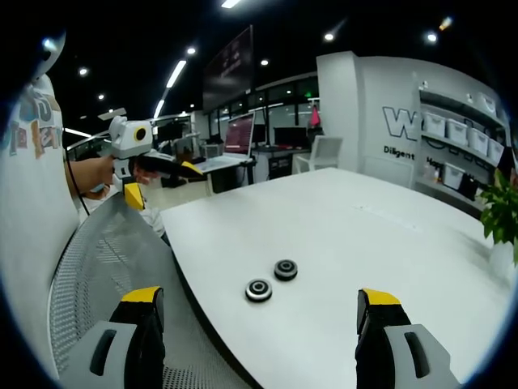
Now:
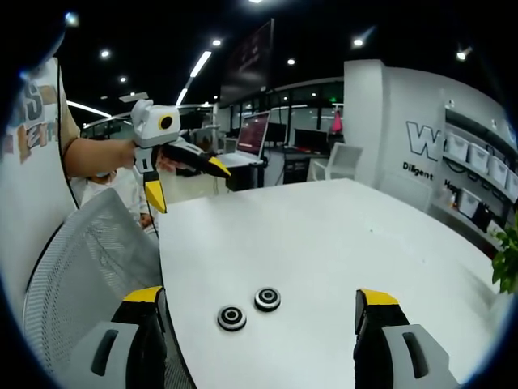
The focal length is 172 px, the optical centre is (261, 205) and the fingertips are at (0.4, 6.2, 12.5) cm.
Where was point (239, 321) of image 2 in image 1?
[266, 291]
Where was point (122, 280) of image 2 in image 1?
[138, 279]
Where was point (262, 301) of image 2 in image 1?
[282, 271]
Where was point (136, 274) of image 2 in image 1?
[150, 271]
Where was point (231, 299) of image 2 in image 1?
[253, 276]
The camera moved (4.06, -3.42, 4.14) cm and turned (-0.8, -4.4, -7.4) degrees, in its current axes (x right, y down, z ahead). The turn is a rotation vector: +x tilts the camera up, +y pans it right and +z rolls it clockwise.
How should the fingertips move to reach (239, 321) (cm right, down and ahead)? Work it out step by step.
Same point in image 1: (266, 291)
Lens distortion: too large to triangulate
Depth by eye ≈ 20.2 cm
Right of the camera ≈ -3.1 cm
Down from the camera ≈ 16.4 cm
From the fingertips = (right, down, depth) - fingertips = (-3.1, 16.4, 20.2) - (0.4, 6.2, 12.5) = (-3.5, 10.2, 7.7) cm
Would the fingertips close on that exact spot? no
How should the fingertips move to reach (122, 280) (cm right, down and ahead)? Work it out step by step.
Same point in image 1: (138, 279)
Lens distortion: too large to triangulate
Depth by eye ≈ 19.6 cm
Right of the camera ≈ -23.2 cm
Down from the camera ≈ 12.6 cm
From the fingertips = (right, down, depth) - fingertips = (-23.2, 12.6, 19.6) - (0.4, 6.2, 12.5) = (-23.6, 6.4, 7.1) cm
Would the fingertips close on that exact spot? no
